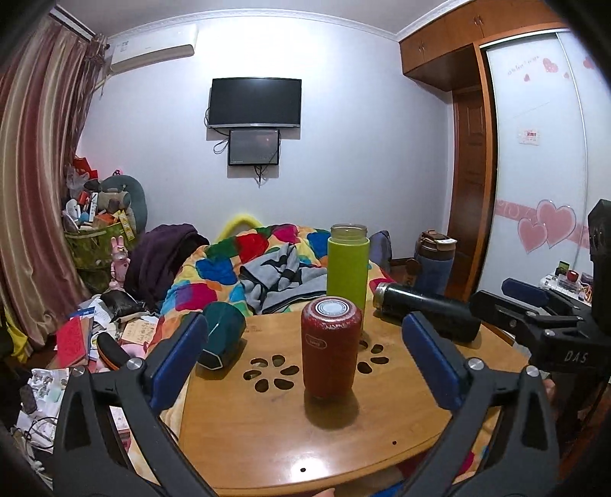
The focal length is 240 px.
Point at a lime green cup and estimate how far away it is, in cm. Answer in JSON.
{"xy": [347, 267], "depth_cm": 32.6}
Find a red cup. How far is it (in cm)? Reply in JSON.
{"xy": [330, 346], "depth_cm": 20.5}
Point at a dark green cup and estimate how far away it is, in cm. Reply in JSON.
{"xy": [221, 336], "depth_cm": 29.0}
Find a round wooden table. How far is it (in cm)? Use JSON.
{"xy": [343, 432], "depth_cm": 19.5}
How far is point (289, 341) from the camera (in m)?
0.363
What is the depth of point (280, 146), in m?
1.805
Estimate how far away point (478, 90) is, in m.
1.517
